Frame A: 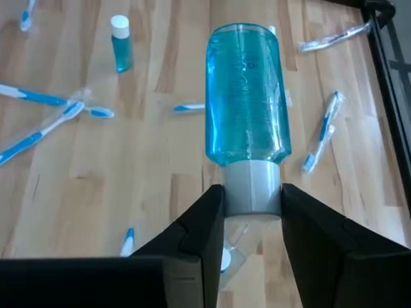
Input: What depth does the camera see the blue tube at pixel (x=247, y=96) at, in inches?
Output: Looks like 4.4 inches.
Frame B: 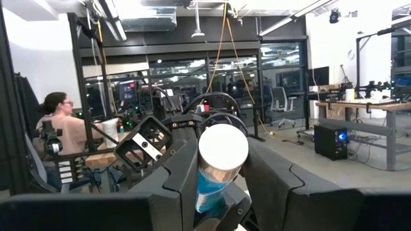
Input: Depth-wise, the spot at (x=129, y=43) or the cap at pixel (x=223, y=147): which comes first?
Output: The cap at pixel (x=223, y=147), it seems.
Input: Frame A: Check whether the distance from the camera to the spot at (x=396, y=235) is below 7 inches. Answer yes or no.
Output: No
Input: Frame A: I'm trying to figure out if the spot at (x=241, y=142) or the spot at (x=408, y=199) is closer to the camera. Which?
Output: The spot at (x=241, y=142) sits closer.
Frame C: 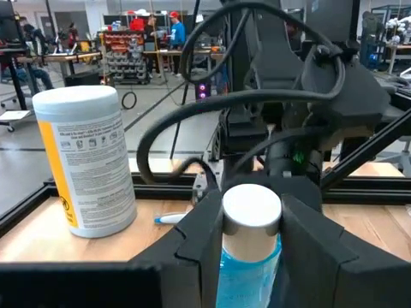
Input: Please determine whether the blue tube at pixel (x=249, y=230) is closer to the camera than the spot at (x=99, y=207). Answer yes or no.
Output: Yes
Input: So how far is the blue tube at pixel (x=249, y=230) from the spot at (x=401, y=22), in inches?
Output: 237.5 inches or so.
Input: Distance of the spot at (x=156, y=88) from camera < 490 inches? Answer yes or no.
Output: Yes
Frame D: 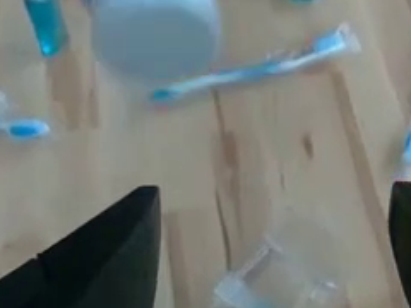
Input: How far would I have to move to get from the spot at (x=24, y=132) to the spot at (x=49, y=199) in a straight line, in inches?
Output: ~2.3 inches
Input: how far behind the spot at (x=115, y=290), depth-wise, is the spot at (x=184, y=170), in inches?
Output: 15.1 inches, approximately.
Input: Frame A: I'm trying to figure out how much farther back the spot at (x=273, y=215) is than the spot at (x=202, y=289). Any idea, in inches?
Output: The spot at (x=273, y=215) is farther by 1.5 inches.
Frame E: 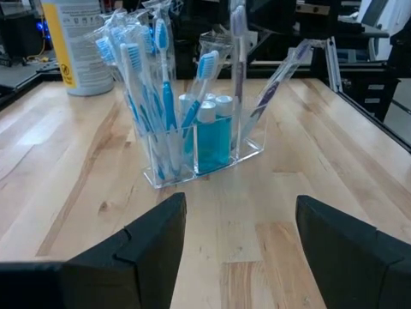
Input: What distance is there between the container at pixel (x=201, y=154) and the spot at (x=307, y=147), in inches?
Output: They're about 7.3 inches apart.
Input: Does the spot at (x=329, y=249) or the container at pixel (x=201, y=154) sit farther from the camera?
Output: The container at pixel (x=201, y=154) is the more distant one.
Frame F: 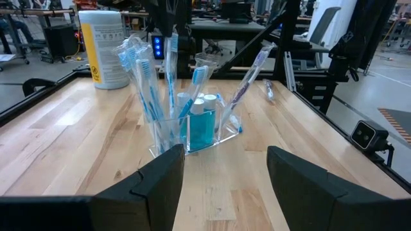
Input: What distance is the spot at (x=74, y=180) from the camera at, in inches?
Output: Approximately 12.6 inches.
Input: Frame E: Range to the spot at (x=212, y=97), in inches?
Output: The spot at (x=212, y=97) sits about 13.8 inches away.
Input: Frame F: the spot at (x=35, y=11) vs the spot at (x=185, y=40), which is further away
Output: The more distant is the spot at (x=35, y=11).
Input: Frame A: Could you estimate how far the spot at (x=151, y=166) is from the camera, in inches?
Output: I'd say 15.9 inches.
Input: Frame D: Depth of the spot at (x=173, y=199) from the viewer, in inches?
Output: Depth: 17.8 inches.
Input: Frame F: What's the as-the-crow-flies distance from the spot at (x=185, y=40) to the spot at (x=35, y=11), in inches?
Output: Approximately 160.4 inches.
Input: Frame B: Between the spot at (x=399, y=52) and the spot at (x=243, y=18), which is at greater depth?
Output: The more distant is the spot at (x=243, y=18).
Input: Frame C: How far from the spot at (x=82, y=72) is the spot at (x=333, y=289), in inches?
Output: Roughly 213.3 inches in a straight line.
